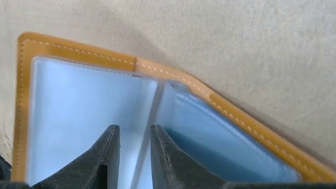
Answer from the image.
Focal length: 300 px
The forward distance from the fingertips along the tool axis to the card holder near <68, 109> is 1.1cm.
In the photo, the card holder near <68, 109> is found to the left of the gripper.
